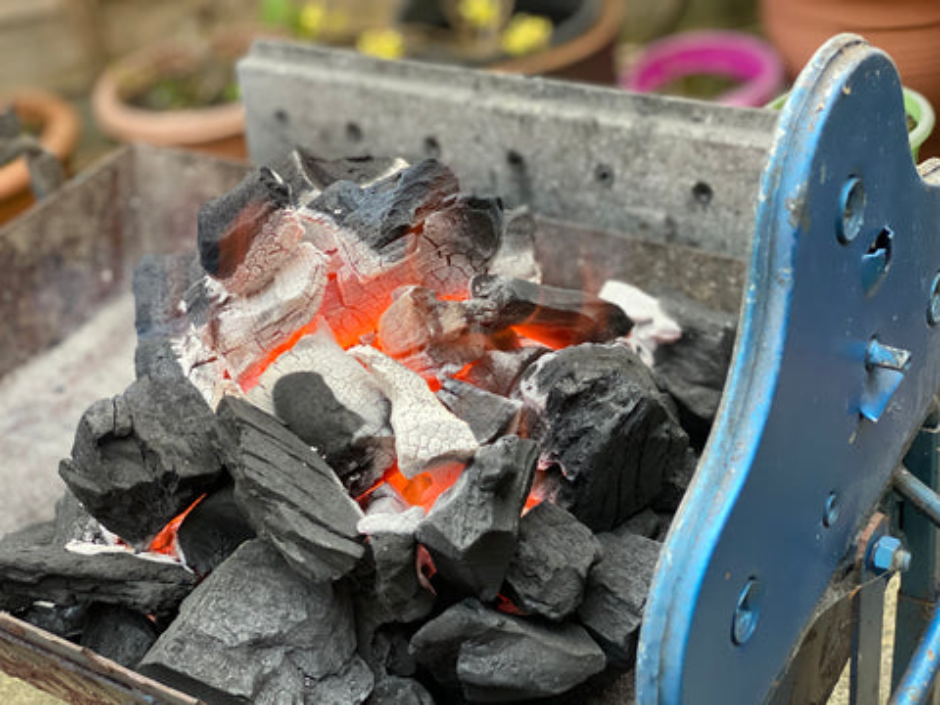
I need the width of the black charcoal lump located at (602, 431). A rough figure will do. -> about 3 inches
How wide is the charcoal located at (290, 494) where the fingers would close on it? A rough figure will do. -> about 2 inches
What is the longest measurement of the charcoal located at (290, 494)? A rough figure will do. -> about 4 inches
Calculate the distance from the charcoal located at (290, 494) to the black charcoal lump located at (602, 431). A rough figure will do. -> about 6 inches
